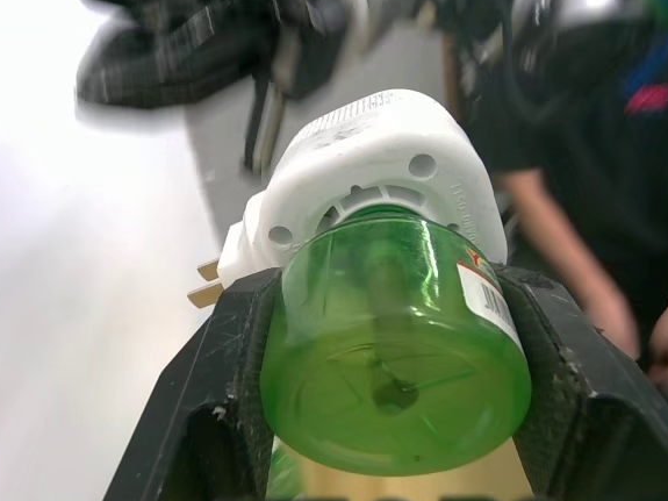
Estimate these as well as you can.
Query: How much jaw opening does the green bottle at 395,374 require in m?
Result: 0.043 m
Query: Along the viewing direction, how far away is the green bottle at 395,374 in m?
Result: 0.073 m
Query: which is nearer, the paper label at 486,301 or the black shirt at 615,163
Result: The paper label
